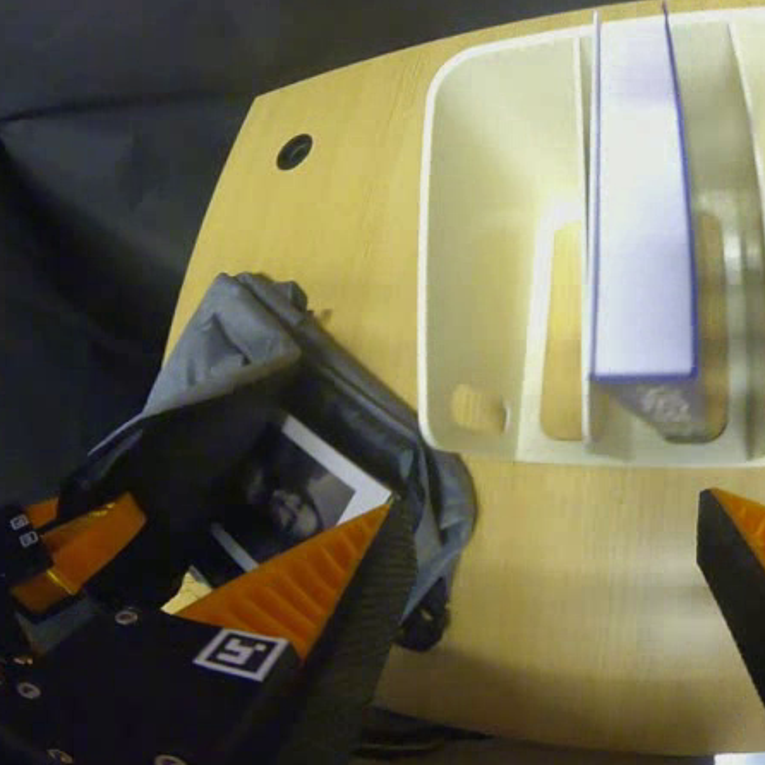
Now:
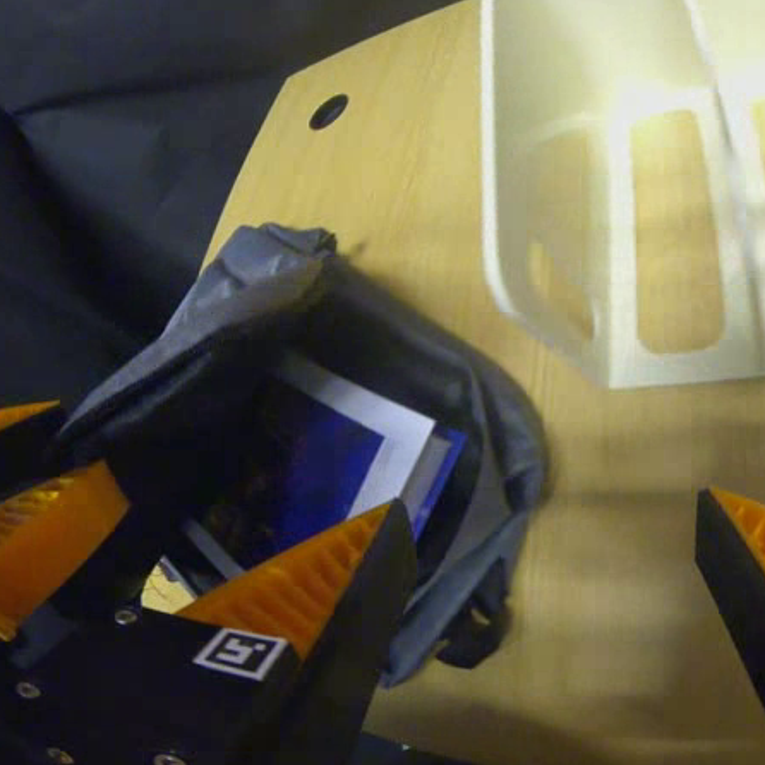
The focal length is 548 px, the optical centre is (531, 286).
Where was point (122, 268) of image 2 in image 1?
[100, 266]
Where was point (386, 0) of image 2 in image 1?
[349, 40]
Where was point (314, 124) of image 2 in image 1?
[281, 162]
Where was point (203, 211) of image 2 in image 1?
[176, 220]
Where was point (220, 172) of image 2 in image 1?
[192, 186]
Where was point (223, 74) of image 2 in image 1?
[192, 96]
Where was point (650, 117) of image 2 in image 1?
[575, 221]
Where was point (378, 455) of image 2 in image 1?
[352, 493]
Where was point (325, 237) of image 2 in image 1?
[296, 293]
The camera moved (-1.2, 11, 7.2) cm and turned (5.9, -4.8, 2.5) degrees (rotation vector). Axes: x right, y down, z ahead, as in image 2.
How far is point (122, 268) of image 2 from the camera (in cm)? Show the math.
In image 1: (100, 266)
Lens distortion: too large to triangulate
Depth ≈ 69.9 cm
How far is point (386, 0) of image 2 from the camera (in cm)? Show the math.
In image 1: (349, 40)
Lens distortion: too large to triangulate
Depth ≈ 53.0 cm
